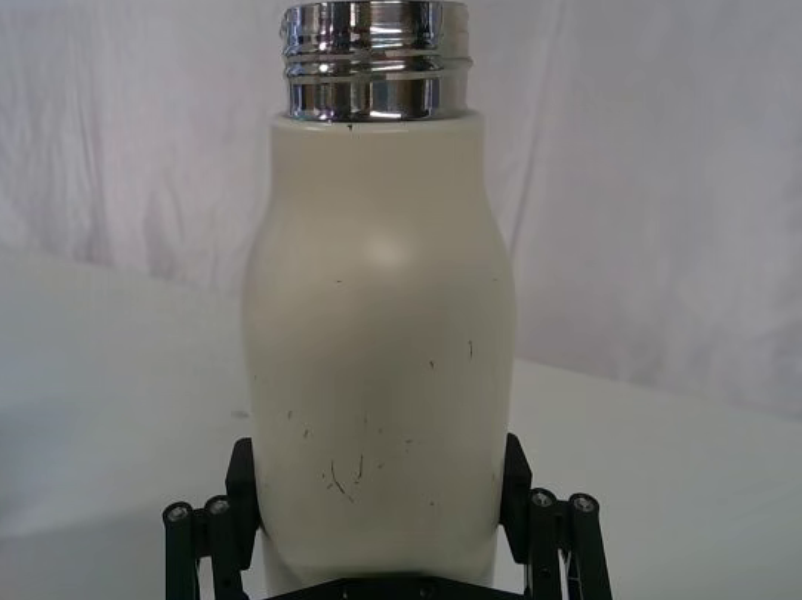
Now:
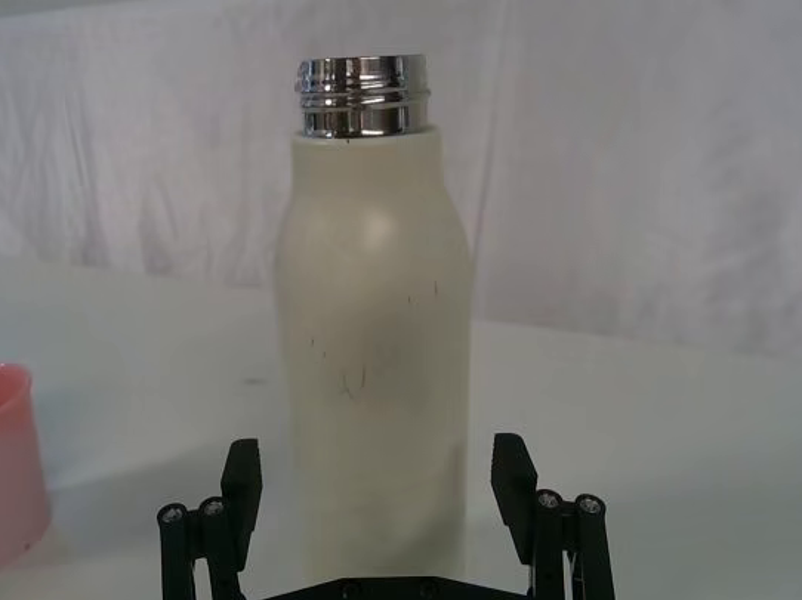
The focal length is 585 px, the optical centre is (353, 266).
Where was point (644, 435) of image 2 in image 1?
[702, 527]
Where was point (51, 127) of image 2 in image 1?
[59, 112]
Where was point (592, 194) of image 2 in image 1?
[645, 223]
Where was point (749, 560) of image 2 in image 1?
out of view
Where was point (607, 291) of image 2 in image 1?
[654, 335]
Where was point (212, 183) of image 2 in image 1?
[222, 183]
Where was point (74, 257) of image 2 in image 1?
[77, 251]
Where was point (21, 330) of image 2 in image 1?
[2, 331]
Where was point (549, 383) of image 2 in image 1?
[585, 446]
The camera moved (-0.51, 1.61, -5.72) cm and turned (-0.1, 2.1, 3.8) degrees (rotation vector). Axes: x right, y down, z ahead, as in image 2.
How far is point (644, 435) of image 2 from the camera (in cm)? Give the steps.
Match in image 1: (702, 527)
Lens distortion: small
Without the rotation = (702, 527) rotated by (0.1, -2.1, -3.8) degrees = (689, 498)
Disparity in y = 498 − 435 = 63 px
Pixels from centre = 498 − 266 = 232 px
Depth = (focal length × move down − pixels from centre × move ahead) / disparity = (585 × 1.61 − 232 × (-5.72)) / 63 = (941.85 − (-1327.04)) / 63 = 2268.89 / 63 = 36.0 cm
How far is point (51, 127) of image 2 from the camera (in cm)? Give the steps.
Match in image 1: (59, 112)
Lens distortion: small
Without the rotation = (59, 112) rotated by (0.1, -2.1, -3.8) degrees = (22, 129)
Disparity in x = 22 − 51 = -29 px
Pixels from centre = 22 − 353 = -331 px
Depth = (focal length × move right − pixels from centre × move ahead) / disparity = (585 × (-0.51) − (-331) × (-5.72)) / (-29) = (-298.35 − 1893.32) / (-29) = -2191.67 / (-29) = 75.6 cm
